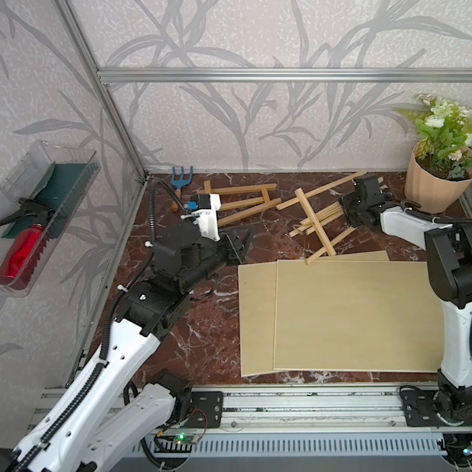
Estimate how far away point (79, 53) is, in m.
0.883
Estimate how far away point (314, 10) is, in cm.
85.3
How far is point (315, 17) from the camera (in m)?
0.864
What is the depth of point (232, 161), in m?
1.242
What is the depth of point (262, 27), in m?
0.879
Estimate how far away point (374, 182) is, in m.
0.853
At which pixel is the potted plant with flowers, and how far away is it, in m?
(443, 164), 1.054 m
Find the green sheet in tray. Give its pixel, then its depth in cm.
(60, 186), 78.0 cm
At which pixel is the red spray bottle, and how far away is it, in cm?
(22, 257), 58.5 cm
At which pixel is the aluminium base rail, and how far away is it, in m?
(262, 421), 0.742 m
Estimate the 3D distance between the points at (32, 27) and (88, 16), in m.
0.147
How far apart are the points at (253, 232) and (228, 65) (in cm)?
54.1
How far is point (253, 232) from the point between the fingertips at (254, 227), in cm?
1.6
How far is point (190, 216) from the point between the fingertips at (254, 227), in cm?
14.6
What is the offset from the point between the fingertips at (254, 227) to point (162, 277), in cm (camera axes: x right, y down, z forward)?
-12.9, 6.6, -17.0
